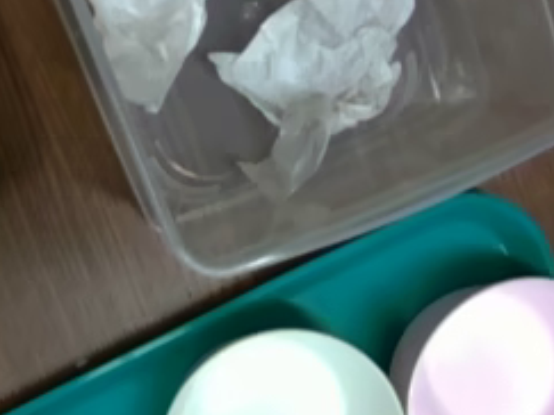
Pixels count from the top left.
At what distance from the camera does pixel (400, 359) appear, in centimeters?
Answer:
40.5 cm
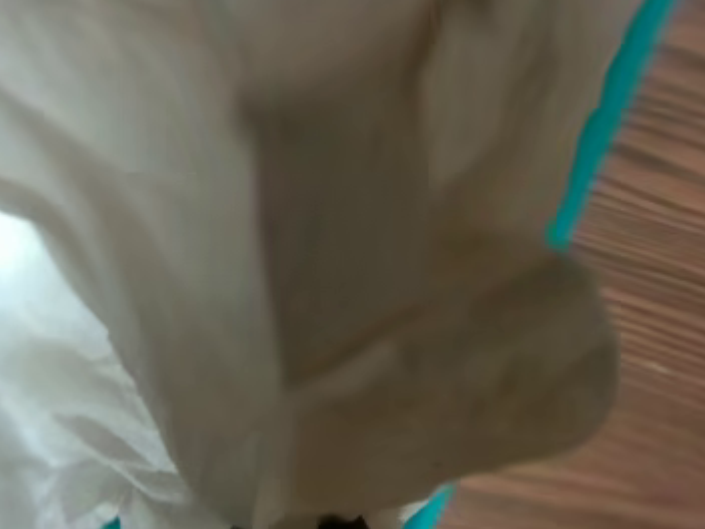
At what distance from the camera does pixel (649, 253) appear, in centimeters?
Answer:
22.1 cm
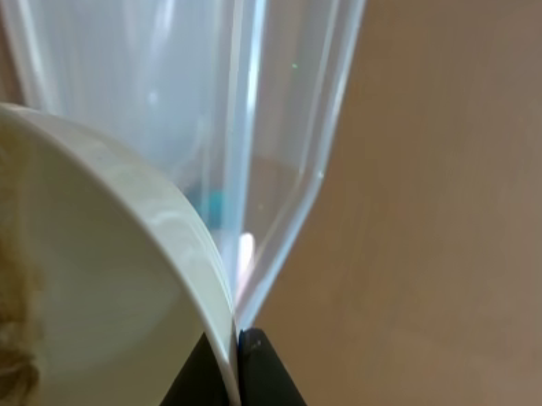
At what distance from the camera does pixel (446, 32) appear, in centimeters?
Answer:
49.7 cm
